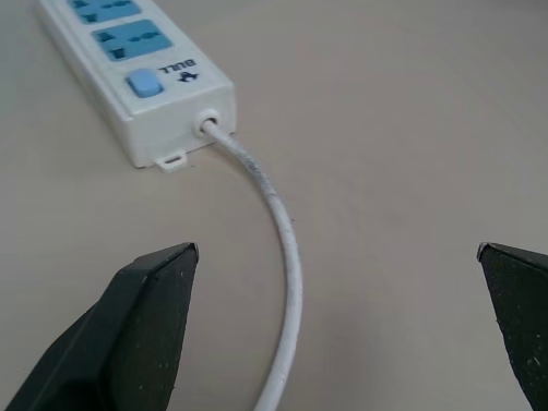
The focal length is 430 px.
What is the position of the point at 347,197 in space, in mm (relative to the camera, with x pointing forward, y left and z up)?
(203, -35, 4)

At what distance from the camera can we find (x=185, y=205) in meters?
0.20

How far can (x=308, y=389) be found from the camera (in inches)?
5.53

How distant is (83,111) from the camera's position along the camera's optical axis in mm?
237

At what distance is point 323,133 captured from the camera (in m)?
0.23

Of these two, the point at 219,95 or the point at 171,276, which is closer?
the point at 171,276

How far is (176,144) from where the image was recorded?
0.707ft

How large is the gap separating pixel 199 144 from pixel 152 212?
0.05 m

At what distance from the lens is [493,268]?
9.4cm

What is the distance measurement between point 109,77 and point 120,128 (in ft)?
0.09

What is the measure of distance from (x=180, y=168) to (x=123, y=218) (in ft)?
0.12

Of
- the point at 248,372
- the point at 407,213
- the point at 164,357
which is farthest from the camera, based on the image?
the point at 407,213

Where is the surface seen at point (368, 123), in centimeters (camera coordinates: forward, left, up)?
(23.8, -5.2, 4.5)

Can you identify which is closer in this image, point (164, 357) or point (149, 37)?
point (164, 357)

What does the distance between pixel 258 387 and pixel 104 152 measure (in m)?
0.14

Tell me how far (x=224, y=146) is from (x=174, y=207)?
0.131 ft

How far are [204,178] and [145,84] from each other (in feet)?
0.16

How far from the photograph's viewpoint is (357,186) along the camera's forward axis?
0.21 meters

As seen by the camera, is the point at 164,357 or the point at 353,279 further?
the point at 353,279

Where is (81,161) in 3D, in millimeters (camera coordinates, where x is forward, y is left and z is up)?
(215, 93, 21)

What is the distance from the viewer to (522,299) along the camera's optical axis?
0.264 ft

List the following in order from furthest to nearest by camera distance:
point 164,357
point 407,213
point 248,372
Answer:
point 407,213 → point 248,372 → point 164,357

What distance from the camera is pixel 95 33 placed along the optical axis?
23.0cm
